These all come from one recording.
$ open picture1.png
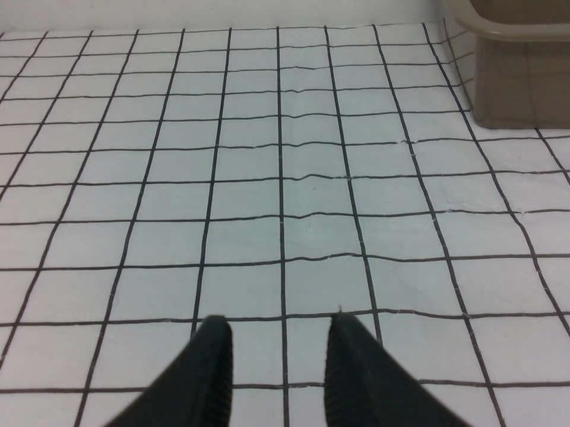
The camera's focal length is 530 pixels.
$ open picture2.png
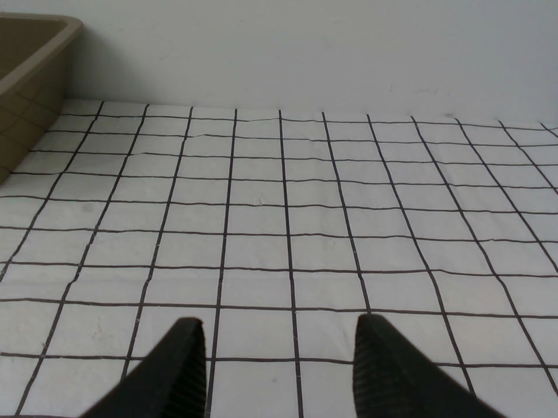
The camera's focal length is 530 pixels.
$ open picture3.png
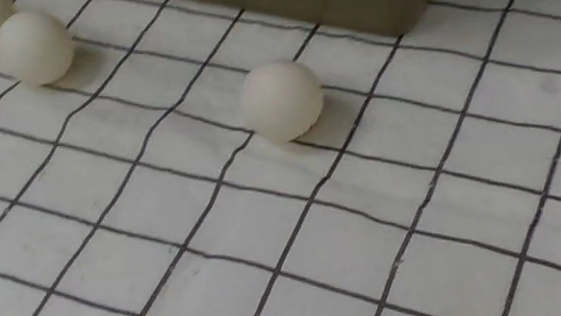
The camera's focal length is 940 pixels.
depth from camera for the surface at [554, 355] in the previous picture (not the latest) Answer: 0.314 m from the camera.
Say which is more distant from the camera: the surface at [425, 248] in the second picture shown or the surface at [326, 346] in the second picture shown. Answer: the surface at [425, 248] in the second picture shown
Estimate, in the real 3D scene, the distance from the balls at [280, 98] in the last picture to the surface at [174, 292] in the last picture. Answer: Best guess: 0.101 m.
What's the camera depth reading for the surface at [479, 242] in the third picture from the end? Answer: Roughly 0.326 m from the viewpoint.
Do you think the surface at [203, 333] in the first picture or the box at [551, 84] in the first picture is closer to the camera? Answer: The surface at [203, 333] in the first picture, by the look of it.
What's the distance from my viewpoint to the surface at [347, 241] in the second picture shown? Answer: Looks like 0.394 m.
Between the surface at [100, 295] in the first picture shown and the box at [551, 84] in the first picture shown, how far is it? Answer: About 0.323 m apart.
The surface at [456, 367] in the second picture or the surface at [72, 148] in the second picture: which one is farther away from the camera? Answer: The more distant is the surface at [72, 148] in the second picture.
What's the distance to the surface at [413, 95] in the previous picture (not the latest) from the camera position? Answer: The camera is 0.579 m from the surface at [413, 95] in the previous picture (not the latest).
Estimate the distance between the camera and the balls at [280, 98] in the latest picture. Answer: Approximately 0.437 m.
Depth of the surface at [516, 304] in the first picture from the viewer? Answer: I'd estimate 0.292 m.
